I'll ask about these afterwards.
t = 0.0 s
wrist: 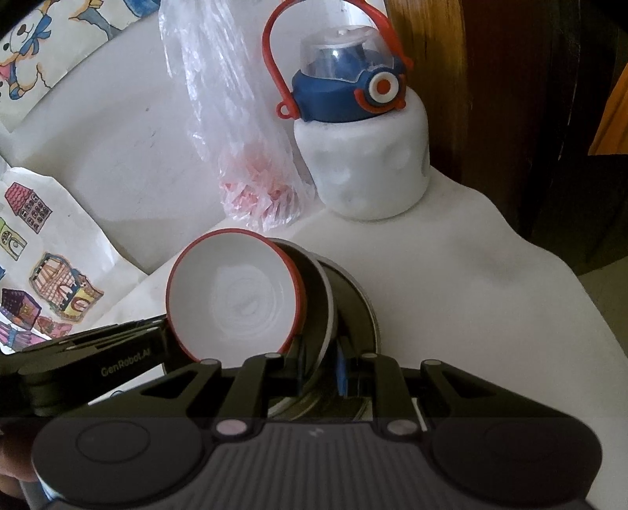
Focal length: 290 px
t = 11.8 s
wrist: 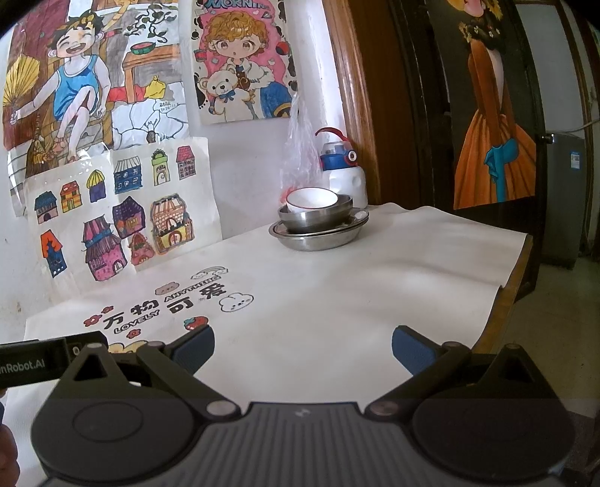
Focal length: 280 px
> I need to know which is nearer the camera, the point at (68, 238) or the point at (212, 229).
point at (68, 238)
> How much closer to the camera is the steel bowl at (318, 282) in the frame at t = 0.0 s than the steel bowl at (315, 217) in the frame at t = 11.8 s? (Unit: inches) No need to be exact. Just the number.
11
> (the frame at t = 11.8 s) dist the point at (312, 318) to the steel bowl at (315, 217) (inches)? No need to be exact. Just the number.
8
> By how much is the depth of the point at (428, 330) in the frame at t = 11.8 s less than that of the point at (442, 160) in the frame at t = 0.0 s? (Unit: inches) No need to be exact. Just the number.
2
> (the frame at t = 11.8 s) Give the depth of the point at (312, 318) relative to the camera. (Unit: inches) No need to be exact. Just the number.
10
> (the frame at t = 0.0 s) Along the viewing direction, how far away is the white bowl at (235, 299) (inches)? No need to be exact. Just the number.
6
